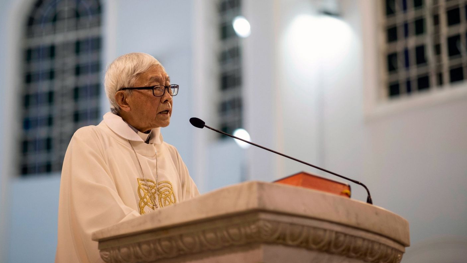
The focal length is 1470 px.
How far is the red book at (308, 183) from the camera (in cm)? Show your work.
Edge pixels: (274, 180), (350, 196)
Physical size ≈ 30.3 cm
Size in the image = sqrt((350 - 274)^2 + (196 - 180)^2) = 78 px
Distance = focal length * physical size / size in the image = 1470 * 30.3 / 78 = 571.0 cm
